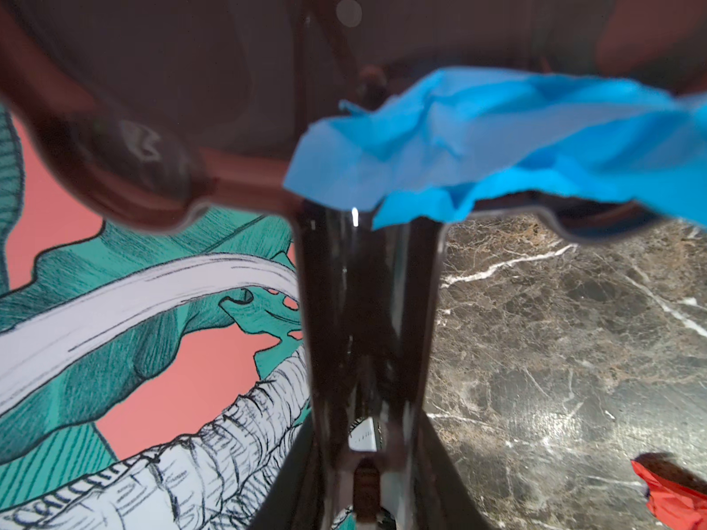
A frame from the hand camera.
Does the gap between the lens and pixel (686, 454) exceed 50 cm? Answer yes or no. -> no
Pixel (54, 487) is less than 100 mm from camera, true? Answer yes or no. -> no
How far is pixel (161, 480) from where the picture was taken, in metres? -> 0.297
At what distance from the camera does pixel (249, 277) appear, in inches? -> 15.0
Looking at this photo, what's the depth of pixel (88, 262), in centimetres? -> 26.6
